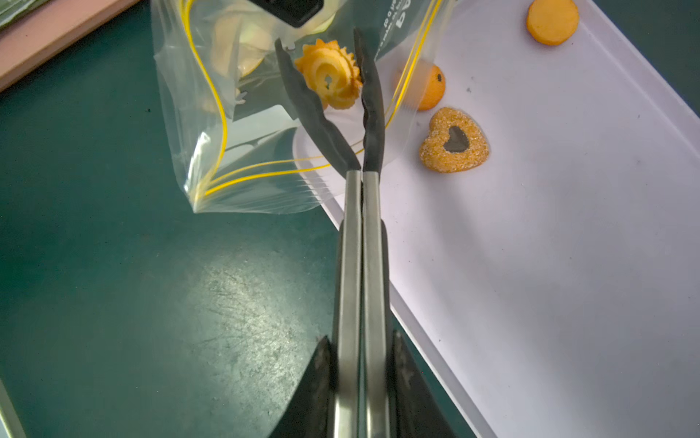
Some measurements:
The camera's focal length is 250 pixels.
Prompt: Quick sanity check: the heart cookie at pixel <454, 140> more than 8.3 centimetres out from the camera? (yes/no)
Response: yes

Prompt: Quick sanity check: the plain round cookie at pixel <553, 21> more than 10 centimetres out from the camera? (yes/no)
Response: yes

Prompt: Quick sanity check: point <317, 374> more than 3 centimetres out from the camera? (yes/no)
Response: yes

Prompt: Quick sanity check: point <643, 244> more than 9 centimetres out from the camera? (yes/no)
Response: yes

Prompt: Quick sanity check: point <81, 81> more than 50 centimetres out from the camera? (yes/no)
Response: no

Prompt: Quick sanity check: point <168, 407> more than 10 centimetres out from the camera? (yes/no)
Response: yes

